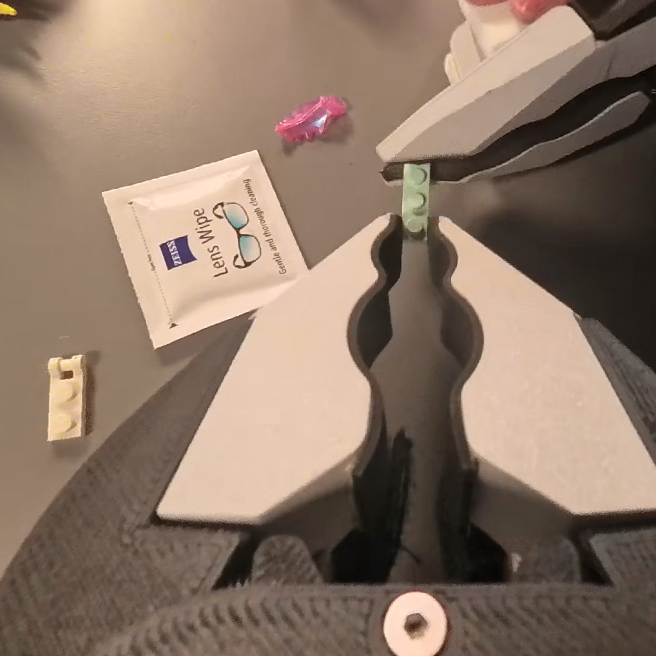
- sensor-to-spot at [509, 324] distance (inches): 3.6
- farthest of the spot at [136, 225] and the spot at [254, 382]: spot at [136, 225]
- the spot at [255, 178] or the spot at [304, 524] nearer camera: spot at [304, 524]
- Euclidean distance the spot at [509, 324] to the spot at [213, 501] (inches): 2.2
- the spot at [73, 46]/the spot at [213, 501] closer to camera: spot at [213, 501]
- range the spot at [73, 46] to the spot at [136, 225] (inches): 2.8
